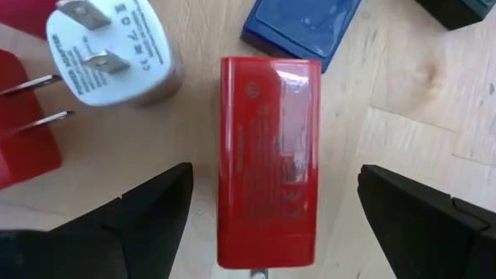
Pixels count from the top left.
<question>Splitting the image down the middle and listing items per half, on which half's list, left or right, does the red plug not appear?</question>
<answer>right</answer>
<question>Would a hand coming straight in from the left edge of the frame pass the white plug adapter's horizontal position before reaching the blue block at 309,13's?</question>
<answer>yes</answer>
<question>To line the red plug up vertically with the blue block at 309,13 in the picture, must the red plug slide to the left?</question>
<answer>no</answer>
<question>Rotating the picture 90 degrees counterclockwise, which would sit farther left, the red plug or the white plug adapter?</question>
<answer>the white plug adapter</answer>
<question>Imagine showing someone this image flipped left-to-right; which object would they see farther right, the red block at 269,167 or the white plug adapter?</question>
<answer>the white plug adapter</answer>
